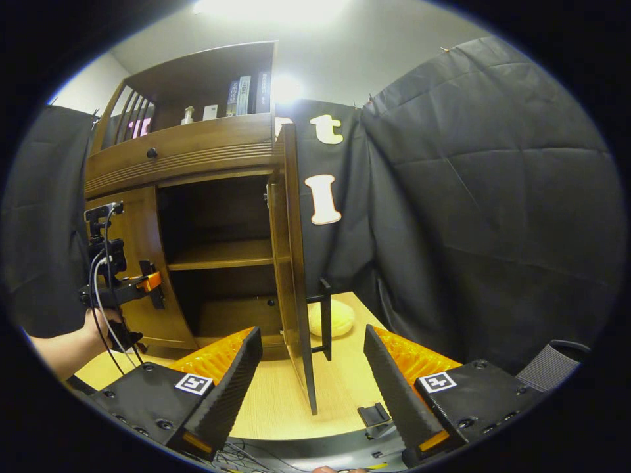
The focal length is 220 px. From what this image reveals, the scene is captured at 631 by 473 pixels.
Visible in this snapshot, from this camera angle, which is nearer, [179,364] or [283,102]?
[179,364]

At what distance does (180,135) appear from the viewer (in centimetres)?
35.5

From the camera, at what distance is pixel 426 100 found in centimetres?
62.1

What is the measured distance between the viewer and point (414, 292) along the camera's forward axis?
892 mm

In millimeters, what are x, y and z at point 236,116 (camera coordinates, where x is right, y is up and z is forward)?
(-174, 306, 378)

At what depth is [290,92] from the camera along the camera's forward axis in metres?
1.104

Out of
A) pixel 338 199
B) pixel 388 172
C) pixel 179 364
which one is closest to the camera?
pixel 179 364

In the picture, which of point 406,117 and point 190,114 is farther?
point 406,117

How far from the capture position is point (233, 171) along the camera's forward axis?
401 mm

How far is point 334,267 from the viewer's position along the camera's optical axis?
1.222m

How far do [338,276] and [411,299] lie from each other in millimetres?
462

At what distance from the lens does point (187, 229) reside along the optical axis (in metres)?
0.720

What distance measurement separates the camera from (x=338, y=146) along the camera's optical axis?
3.897 feet

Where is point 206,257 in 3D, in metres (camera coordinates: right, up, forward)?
(-0.280, -0.059, 0.487)

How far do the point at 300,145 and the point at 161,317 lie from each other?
3.775ft

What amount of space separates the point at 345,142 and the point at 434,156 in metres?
0.676

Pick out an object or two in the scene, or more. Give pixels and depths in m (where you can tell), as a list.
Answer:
- table [277, 407]
- shoe cabinet [179, 157]: 0.364 m

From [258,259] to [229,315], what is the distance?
1.321 ft
